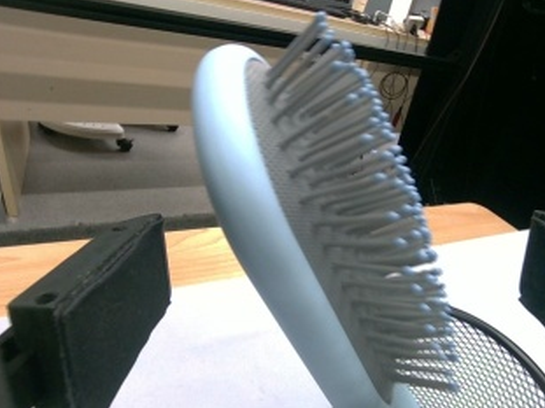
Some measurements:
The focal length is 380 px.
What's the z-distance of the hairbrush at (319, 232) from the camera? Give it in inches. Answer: 3.1
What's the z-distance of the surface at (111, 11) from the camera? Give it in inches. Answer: 31.0
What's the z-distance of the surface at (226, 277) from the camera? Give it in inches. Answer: 13.1
